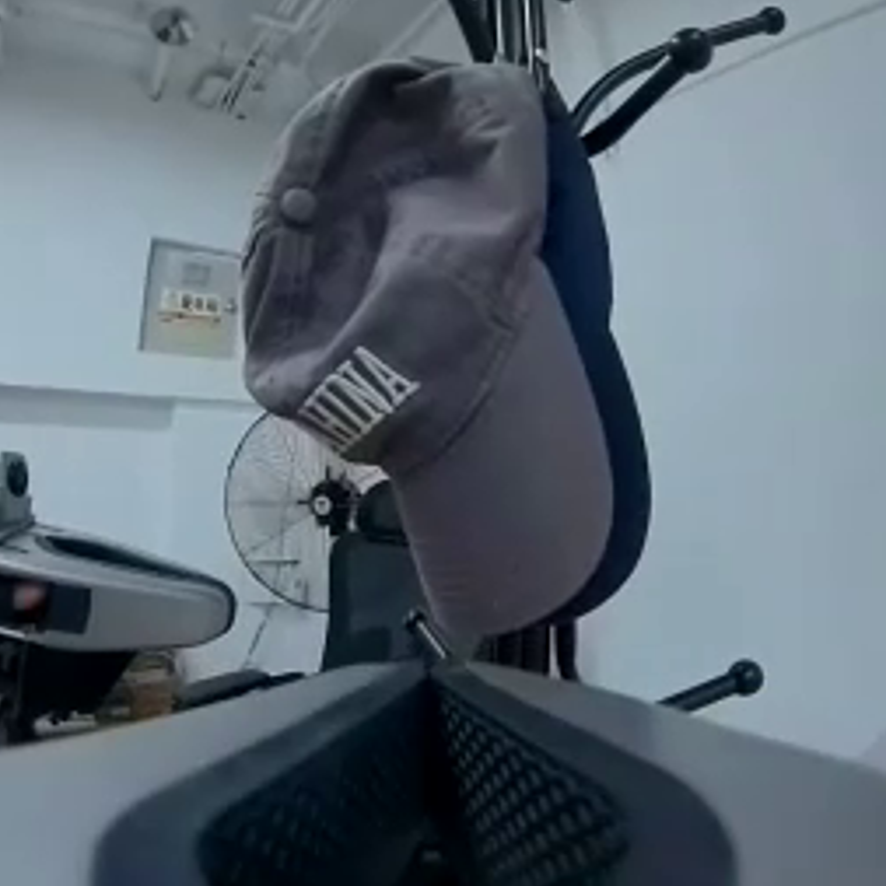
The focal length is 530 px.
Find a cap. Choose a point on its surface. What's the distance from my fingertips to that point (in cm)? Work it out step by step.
Where the fingertips would meet: pixel (408, 657), depth ≈ 10.7 cm
Cap: pixel (411, 337), depth ≈ 19.0 cm
Ahead = object depth - fingertip depth = 19.0 - 10.7 = 8.3 cm
Right of the fingertips ≈ -0.4 cm
Down from the fingertips ≈ -7.9 cm
Straight-line distance = √(ahead² + right² + down²) = √(8.3² + (-0.4)² + (-7.9)²) = 11.5 cm
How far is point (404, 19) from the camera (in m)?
2.188
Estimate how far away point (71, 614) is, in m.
0.171
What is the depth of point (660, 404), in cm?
124.9
